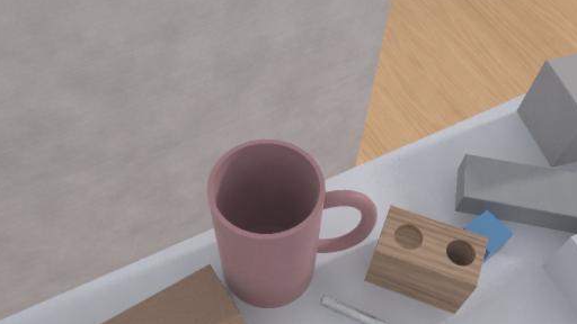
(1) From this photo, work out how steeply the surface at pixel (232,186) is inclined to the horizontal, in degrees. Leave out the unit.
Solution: 90
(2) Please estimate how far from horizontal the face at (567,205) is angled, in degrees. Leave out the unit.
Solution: 0
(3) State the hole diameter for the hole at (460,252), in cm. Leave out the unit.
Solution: 2
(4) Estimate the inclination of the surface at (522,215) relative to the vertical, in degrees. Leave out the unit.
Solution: 0
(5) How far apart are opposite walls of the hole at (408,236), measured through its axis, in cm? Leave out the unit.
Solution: 2
